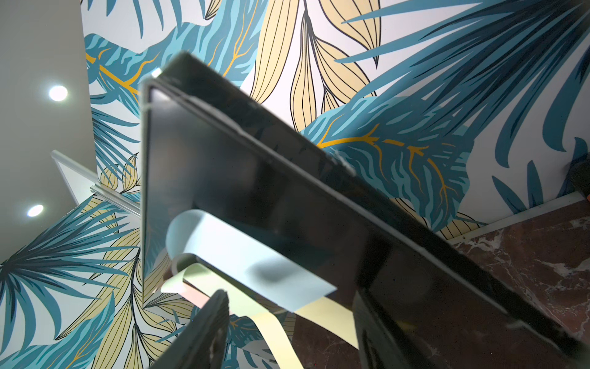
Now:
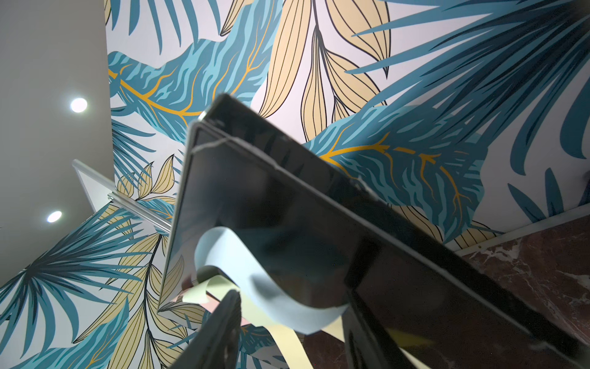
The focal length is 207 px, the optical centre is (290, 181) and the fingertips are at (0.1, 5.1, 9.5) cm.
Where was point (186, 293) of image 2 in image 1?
[165, 283]
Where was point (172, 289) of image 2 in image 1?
[156, 282]
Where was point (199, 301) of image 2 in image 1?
[177, 290]
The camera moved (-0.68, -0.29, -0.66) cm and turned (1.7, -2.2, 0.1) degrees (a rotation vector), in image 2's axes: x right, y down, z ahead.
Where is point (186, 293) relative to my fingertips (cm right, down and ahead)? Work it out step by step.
In image 1: (165, 283)
Lens distortion: small
With the camera's turn undone = (165, 283) rotated by (-1.7, 2.2, -0.1) degrees = (174, 289)
Shift in x = 174 - 186 = -12 px
Pixels from centre = 174 - 290 = -116 px
Depth = (focal length * move right - pixels from centre * move ahead) / shift = (207 * (-0.68) - (-116) * (-0.66)) / (-12) = (-140.76 - 76.56) / (-12) = -217.32 / (-12) = 18.1 cm
Right of the camera ≈ -9.1 cm
Down from the camera ≈ 9.1 cm
Offset = (right, down, depth) - fingertips = (-9.1, 9.1, 18.1) - (0.1, 5.1, 9.5) = (-9.2, 4.0, 8.6) cm
Between the fingers? no
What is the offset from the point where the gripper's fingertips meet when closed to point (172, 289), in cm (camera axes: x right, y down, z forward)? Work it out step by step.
In image 1: (156, 282)
Lens distortion: small
With the camera's turn undone = (156, 282) rotated by (-1.7, 2.2, -0.1) degrees = (165, 287)
Shift in x = 165 - 172 = -7 px, too small to triangulate
Estimated depth ≈ 19.6 cm
Right of the camera ≈ -11.2 cm
Down from the camera ≈ 9.6 cm
Offset = (right, down, depth) - fingertips = (-11.2, 9.6, 19.6) - (0.1, 5.1, 9.5) = (-11.3, 4.5, 10.1) cm
Between the fingers? no
